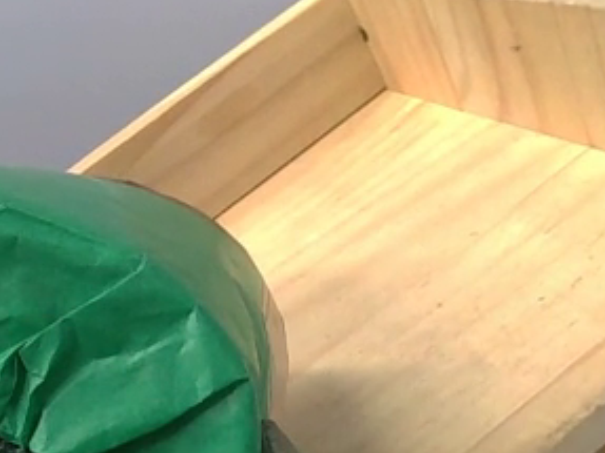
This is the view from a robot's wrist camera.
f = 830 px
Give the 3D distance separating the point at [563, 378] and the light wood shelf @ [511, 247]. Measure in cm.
5.8 centimeters
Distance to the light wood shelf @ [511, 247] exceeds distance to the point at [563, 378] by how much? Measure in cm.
4.8 centimeters
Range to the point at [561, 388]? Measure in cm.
21.3 centimeters
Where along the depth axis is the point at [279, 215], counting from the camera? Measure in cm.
33.5 centimeters
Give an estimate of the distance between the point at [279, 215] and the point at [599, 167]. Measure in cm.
11.8 centimeters
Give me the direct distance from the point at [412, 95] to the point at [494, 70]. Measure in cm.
6.1 centimeters
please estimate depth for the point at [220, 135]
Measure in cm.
34.6 centimeters
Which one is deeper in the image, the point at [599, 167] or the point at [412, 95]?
The point at [412, 95]
